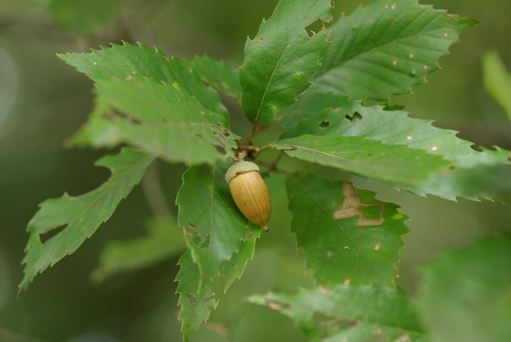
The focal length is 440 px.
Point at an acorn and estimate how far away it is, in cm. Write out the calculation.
Pixel: (250, 192)
Opposite edges: (236, 161), (266, 231)
Size in the image = sqrt((266 - 236)^2 + (231 - 161)^2) = 76 px
Physical size ≈ 2.2 cm
Depth = focal length * physical size / size in the image = 440 * 2.2 / 76 = 12.7 cm
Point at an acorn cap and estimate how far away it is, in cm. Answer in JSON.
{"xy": [240, 169], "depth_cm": 13.1}
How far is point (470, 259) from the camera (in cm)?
9.2
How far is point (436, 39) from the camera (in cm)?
15.2
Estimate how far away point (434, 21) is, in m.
0.152
